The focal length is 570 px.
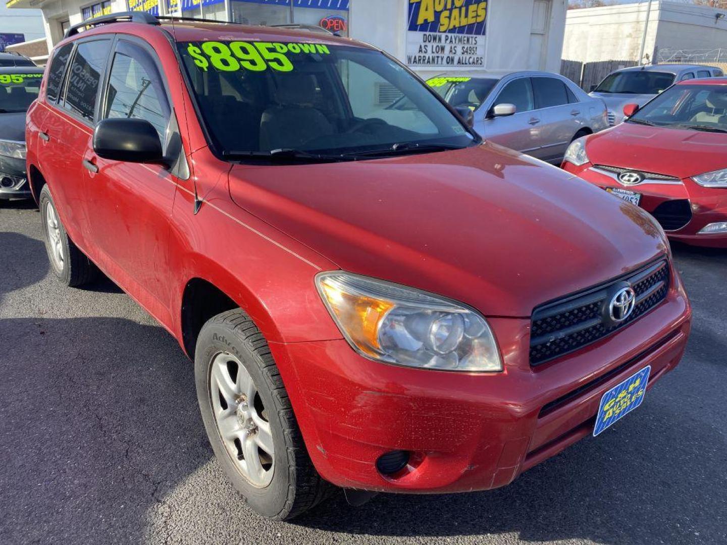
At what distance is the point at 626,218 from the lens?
252cm

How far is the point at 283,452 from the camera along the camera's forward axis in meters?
1.93

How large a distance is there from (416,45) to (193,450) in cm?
1248

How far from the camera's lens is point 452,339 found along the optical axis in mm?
1735

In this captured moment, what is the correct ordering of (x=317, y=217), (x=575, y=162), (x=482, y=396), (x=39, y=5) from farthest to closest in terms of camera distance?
(x=39, y=5)
(x=575, y=162)
(x=317, y=217)
(x=482, y=396)

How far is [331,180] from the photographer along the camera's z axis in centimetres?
234

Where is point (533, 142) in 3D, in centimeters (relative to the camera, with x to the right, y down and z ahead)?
(234, -179, 789)

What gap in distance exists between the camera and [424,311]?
1.74 m

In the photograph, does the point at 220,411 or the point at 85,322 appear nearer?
the point at 220,411

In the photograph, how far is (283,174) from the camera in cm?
236

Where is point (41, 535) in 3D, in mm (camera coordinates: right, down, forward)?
(-1208, 985, 2150)

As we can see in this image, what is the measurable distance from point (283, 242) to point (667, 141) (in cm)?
493

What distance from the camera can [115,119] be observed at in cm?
246

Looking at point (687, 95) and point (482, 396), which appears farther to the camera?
point (687, 95)

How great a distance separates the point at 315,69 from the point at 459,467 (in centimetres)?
225

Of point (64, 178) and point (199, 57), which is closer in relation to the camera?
point (199, 57)

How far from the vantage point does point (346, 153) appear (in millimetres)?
2703

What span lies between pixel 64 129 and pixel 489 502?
3.36 metres

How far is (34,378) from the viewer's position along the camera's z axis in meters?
3.20

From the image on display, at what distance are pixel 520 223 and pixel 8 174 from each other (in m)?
6.27

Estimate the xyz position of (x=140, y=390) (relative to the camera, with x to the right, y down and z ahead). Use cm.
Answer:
(-120, 64, 309)

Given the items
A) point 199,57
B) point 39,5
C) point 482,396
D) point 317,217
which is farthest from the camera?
point 39,5

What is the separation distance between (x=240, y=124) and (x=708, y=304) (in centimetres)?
366
